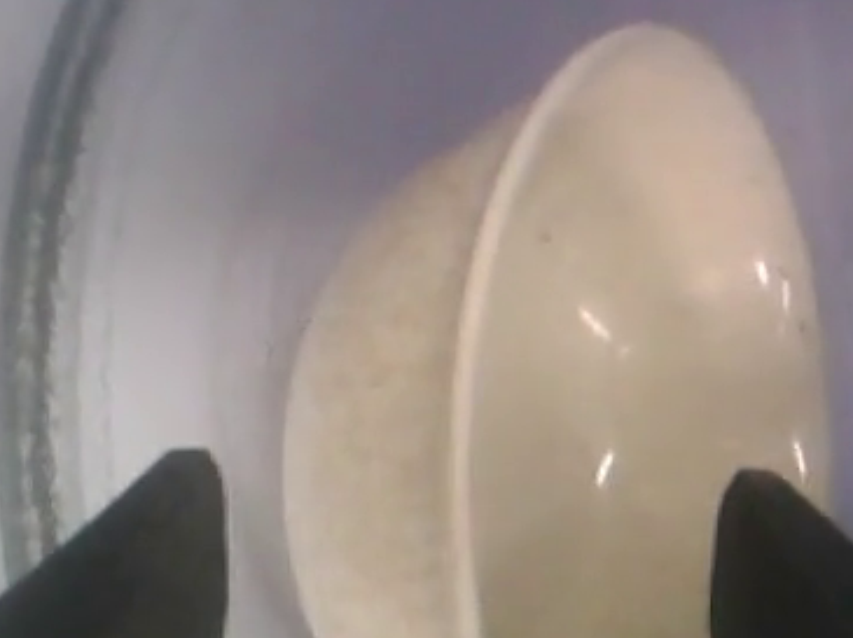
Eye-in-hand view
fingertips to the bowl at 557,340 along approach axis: 75 millimeters.
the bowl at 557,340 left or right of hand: Right.
